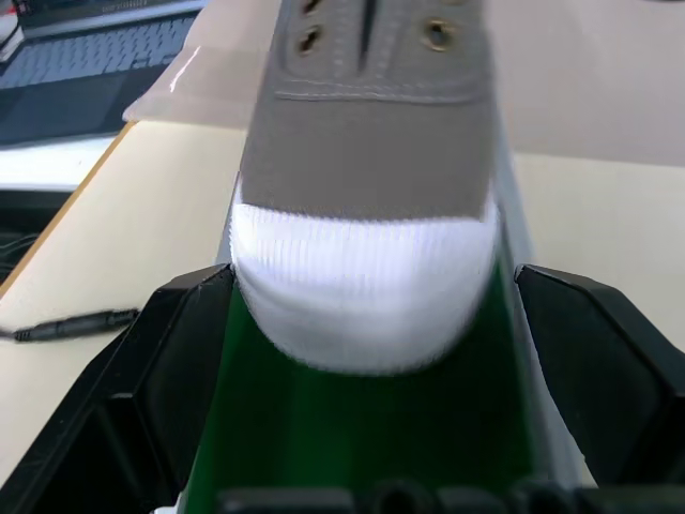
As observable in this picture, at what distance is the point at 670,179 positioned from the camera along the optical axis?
0.207 m

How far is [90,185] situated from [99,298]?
0.289 ft

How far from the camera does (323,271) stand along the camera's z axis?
0.082 m

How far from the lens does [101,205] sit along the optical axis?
247mm

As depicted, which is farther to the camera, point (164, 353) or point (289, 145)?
point (289, 145)

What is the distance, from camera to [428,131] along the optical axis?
86 millimetres

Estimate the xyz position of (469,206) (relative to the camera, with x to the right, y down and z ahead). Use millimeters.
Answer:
(25, -10, 83)

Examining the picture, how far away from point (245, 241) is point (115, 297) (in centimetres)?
15.2

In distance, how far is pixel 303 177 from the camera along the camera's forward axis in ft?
0.284

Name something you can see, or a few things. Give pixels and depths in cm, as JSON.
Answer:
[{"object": "shoe", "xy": [368, 203], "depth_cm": 8.3}]

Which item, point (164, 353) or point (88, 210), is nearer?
point (164, 353)

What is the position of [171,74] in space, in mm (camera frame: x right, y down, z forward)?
(-130, -140, 321)

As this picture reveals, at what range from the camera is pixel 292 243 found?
0.084m

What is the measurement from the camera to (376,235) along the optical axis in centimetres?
8.1

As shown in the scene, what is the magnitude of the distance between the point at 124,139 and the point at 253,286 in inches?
9.64

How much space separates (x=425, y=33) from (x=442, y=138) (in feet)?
0.080

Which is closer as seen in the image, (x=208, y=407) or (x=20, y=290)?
(x=208, y=407)

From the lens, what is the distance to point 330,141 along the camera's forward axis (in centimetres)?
8.9
